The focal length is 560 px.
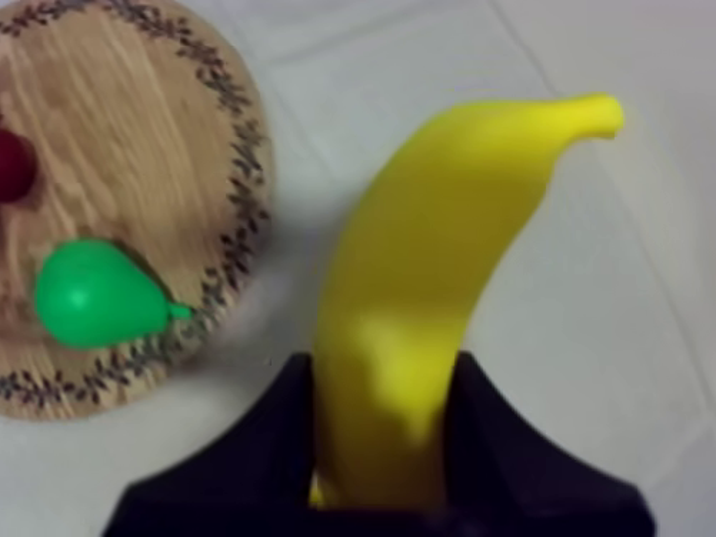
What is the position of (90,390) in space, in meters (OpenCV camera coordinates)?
(-0.165, 0.074, 0.308)

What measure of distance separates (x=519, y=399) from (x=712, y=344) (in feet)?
0.618

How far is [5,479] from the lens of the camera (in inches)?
11.54

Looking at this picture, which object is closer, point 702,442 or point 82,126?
point 82,126

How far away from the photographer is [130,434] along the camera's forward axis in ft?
1.042

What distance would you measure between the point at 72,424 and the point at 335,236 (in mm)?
213

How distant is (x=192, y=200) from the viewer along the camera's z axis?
339 mm

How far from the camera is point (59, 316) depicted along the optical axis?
26.9cm

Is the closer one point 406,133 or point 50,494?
point 50,494

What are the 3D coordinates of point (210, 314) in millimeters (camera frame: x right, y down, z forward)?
(-89, 28, 329)

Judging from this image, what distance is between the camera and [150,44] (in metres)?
0.346

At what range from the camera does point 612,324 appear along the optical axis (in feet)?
1.313

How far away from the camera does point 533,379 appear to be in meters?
0.381

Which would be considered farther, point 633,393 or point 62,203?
point 633,393

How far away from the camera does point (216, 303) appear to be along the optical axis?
33.0cm

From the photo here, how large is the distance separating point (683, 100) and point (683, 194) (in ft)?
0.252

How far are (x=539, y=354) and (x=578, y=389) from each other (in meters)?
0.044
